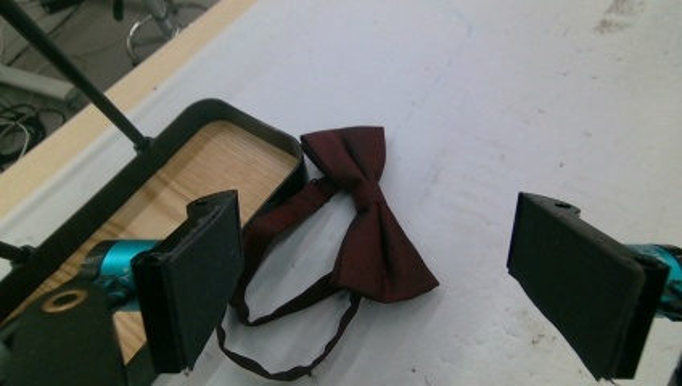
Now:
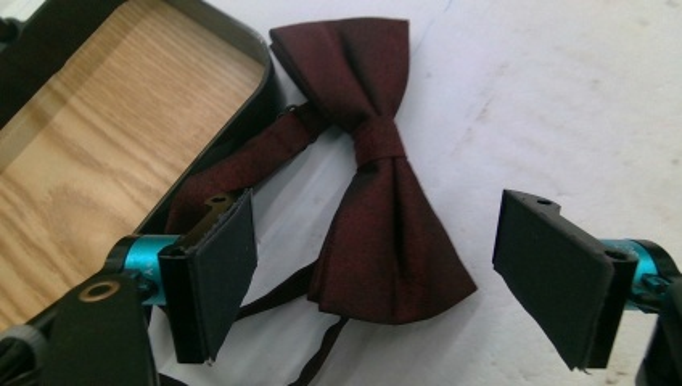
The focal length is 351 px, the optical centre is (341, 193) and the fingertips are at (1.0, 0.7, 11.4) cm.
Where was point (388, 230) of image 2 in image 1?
[377, 245]
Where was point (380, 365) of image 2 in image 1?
[379, 343]
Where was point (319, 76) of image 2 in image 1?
[330, 159]
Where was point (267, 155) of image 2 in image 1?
[299, 207]
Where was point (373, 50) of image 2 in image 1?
[363, 144]
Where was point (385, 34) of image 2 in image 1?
[369, 135]
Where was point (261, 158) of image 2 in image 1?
[295, 209]
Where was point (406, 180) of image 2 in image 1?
[387, 216]
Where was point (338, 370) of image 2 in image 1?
[351, 348]
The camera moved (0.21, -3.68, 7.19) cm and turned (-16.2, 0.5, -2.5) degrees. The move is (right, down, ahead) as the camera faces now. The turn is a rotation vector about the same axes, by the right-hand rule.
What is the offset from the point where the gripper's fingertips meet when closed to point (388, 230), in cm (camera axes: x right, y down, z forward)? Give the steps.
In image 1: (377, 245)
Lens distortion: small
Without the rotation = (377, 245) rotated by (16.2, -0.5, 2.5) degrees = (374, 147)
Shift in y = 147 - 230 = -83 px
Pixels from centre = 147 - 193 = -46 px
Depth = (focal length * move down - pixels from centre * move ahead) / shift = (351 * (-3.68) - (-46) * 7.19) / (-83) = (-1291.68 - (-330.74)) / (-83) = -960.94 / (-83) = 11.6 cm
Right of the camera = (x - centre x) * depth / focal length = (388 - 341) * 11.6 / 351 = 1.6 cm
Down from the camera = (y - centre y) * depth / focal length = (230 - 193) * 11.6 / 351 = 1.2 cm
Offset = (right, down, depth) - fingertips = (1.6, 1.2, 11.6) - (1.0, 0.7, 11.4) = (0.6, 0.5, 0.2) cm
Between the fingers? yes
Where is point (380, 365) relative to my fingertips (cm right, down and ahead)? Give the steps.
In image 1: (379, 343)
Lens distortion: small
Without the rotation = (379, 343) rotated by (16.2, -0.5, 2.5) degrees = (369, 237)
Shift in y = 237 - 365 = -128 px
Pixels from centre = 237 - 193 = 44 px
Depth = (focal length * move down - pixels from centre * move ahead) / shift = (351 * (-3.68) - 44 * 7.19) / (-128) = (-1291.68 - 316.36) / (-128) = -1608.04 / (-128) = 12.6 cm
Right of the camera = (x - centre x) * depth / focal length = (380 - 341) * 12.6 / 351 = 1.4 cm
Down from the camera = (y - centre y) * depth / focal length = (365 - 193) * 12.6 / 351 = 6.2 cm
Offset = (right, down, depth) - fingertips = (1.4, 6.2, 12.6) - (1.0, 0.7, 11.4) = (0.4, 5.5, 1.2) cm
Between the fingers? no
